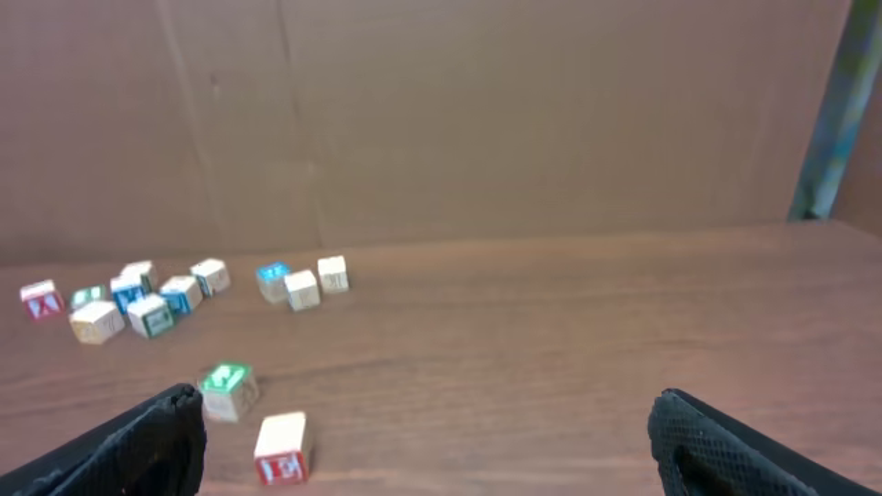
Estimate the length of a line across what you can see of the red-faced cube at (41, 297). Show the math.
Physical size ≈ 4.1 cm
Edges: (36, 283), (47, 315)
Size in the image = sqrt((47 - 36)^2 + (315 - 283)^2) = 34 px
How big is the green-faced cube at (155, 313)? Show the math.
Physical size ≈ 4.1 cm
Edges: (132, 325), (169, 307)
Size in the image = sqrt((169 - 132)^2 + (325 - 307)^2) = 41 px
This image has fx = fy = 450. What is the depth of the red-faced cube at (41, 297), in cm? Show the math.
Depth = focal length * physical size / size in the image = 450 * 4.1 / 34 = 54.3 cm
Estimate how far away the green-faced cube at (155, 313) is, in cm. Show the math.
Depth = focal length * physical size / size in the image = 450 * 4.1 / 41 = 45.0 cm
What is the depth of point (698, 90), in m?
0.55
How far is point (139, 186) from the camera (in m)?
0.61
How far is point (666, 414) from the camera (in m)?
0.09
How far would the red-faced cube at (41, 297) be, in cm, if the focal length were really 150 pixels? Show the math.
Depth = focal length * physical size / size in the image = 150 * 4.1 / 34 = 18.1 cm
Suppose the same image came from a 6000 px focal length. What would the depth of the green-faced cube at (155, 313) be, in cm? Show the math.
Depth = focal length * physical size / size in the image = 6000 * 4.1 / 41 = 600.0 cm
